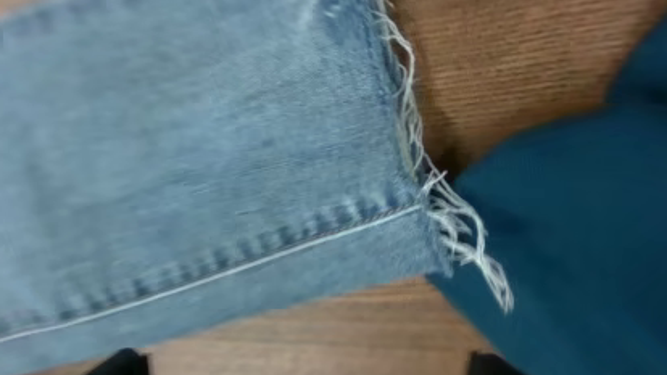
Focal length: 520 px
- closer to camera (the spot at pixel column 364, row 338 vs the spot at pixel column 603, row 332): the spot at pixel column 603, row 332
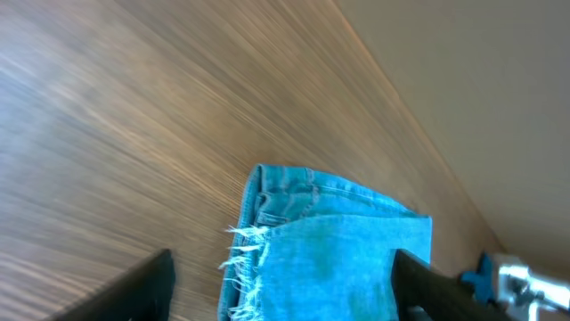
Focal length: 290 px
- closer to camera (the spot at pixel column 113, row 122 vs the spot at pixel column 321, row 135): the spot at pixel column 113, row 122
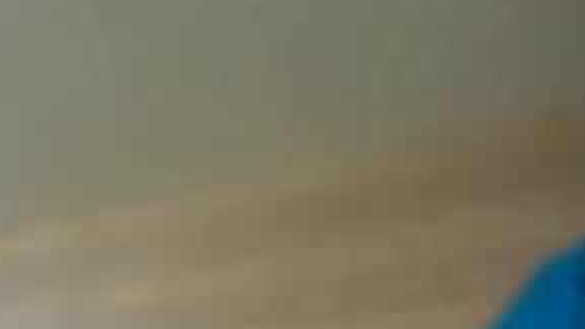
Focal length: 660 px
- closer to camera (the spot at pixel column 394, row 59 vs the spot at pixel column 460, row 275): the spot at pixel column 460, row 275
